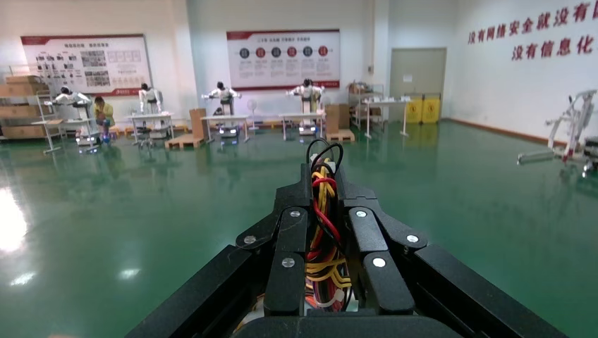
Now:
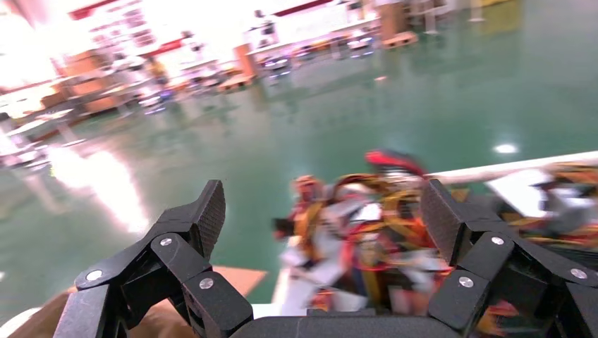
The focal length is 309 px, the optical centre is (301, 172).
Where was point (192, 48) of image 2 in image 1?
[147, 100]
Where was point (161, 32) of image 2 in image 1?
[117, 77]
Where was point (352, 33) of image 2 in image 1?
[303, 120]
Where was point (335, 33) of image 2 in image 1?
[287, 117]
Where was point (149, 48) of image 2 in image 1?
[101, 90]
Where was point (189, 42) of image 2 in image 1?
[145, 94]
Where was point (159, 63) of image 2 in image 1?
[108, 105]
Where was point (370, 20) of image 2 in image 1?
[319, 114]
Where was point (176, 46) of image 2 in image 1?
[130, 93]
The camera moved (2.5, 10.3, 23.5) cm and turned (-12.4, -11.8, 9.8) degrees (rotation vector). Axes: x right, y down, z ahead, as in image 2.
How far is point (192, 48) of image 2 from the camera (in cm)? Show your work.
In image 1: (147, 100)
Lens distortion: small
Corrected for the turn = (147, 100) rotated by (12.4, 11.8, -9.8) degrees = (198, 57)
Disparity in y = 57 - 48 = 9 px, too small to triangulate
Estimated depth ≈ 690.4 cm
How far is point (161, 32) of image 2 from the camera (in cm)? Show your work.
In image 1: (117, 77)
Lens distortion: small
Corrected for the turn = (117, 77) rotated by (12.4, 11.8, -9.8) degrees = (166, 40)
Disparity in y = 40 - 32 = 8 px, too small to triangulate
Estimated depth ≈ 666.9 cm
